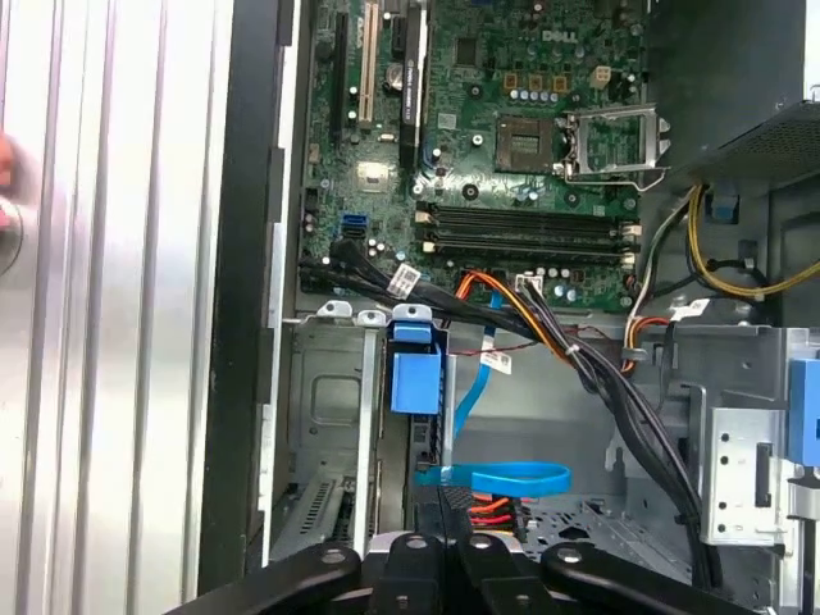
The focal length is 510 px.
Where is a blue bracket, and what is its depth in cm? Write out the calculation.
Location: (803, 370)
Edge pixels: (803, 360), (803, 465)
Span in pixels = 465 - 360 = 105 px
Physical span ≈ 4.5 cm
Distance = focal length × physical span / span in pixels = 510 × 4.5 / 105 = 21.9 cm
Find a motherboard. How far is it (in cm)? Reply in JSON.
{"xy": [449, 101], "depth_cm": 37.1}
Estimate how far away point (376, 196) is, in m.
0.367
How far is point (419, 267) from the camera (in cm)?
36.6
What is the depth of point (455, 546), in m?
0.123
